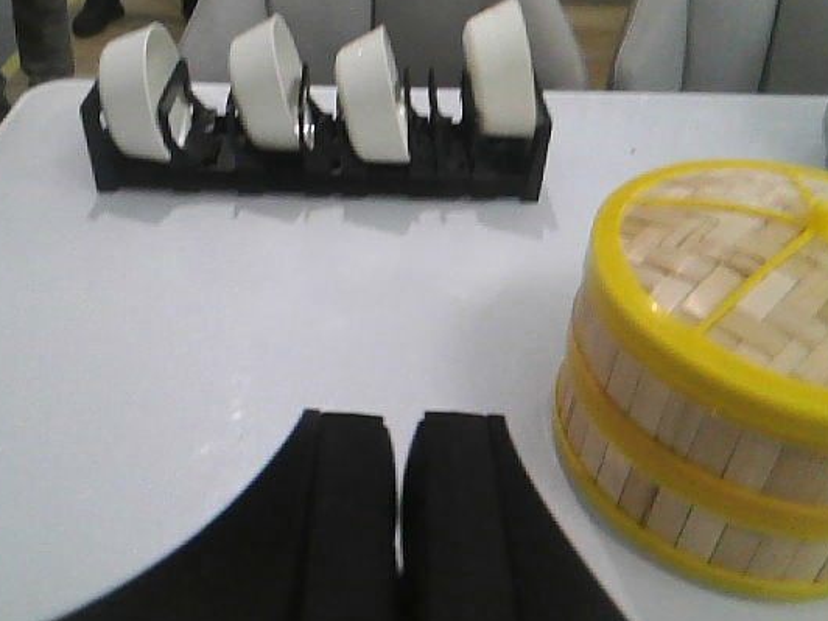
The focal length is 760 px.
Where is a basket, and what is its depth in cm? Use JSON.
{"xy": [727, 391], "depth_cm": 34.5}
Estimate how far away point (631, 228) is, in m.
0.42
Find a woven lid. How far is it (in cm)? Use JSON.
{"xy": [744, 276], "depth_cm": 37.6}
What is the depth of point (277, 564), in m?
0.08
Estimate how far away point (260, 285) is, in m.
0.60
